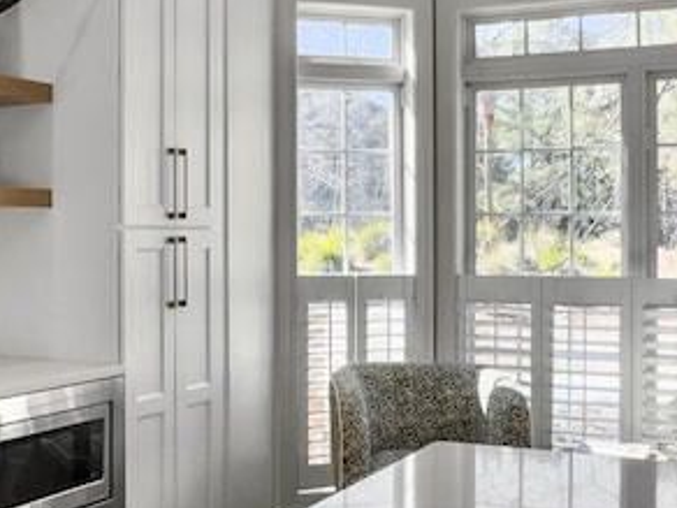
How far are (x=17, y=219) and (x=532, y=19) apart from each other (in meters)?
2.39

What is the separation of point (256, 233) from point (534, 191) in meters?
1.24

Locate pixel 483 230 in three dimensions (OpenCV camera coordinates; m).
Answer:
(0.64, -0.10, 4.71)

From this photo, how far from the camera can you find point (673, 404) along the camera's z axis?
4.30 metres

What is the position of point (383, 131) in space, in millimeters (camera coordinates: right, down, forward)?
(201, -547, 4711)

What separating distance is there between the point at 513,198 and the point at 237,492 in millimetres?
1730

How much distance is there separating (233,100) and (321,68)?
0.52 meters

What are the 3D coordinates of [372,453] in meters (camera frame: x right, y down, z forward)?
(0.12, 0.74, 3.92)

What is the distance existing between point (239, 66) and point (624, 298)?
6.07 feet

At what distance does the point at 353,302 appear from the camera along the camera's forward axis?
459cm

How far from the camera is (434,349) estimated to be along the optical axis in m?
4.69

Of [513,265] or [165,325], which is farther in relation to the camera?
[513,265]

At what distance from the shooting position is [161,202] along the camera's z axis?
142 inches

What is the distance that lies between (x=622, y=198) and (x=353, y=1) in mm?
1419

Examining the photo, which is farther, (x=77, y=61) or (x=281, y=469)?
(x=281, y=469)

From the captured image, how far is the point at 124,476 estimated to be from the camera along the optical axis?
11.2 feet

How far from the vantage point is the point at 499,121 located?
4701mm

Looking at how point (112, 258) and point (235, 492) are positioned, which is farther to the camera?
point (235, 492)

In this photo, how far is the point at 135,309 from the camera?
348 cm

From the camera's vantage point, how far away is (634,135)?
4.44m

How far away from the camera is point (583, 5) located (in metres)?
4.51
